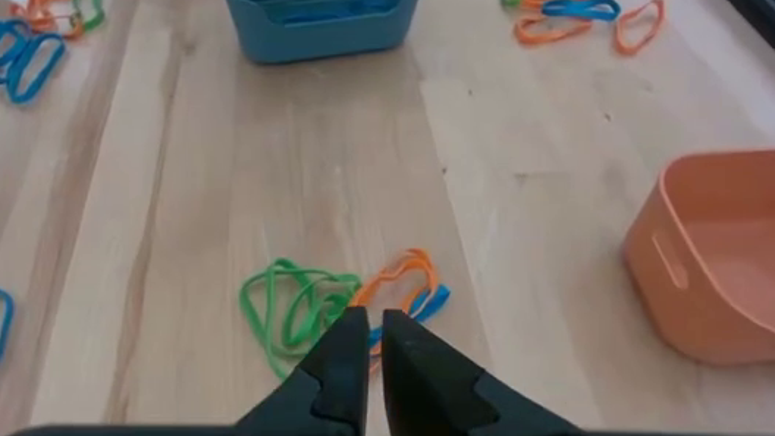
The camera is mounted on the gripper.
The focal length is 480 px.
1. wrist cam: the blue basket at (x=342, y=27) above or below the jaws' center line, how far
Measure in inches.
up: 3.3
2. Say how far the tool tip is from the orange basket at (x=715, y=232). Measure in inches. Number only.
11.1
3. Teleop check — nudging the hand 7 inches forward, would it still be short of the blue basket at (x=342, y=27)?
Yes
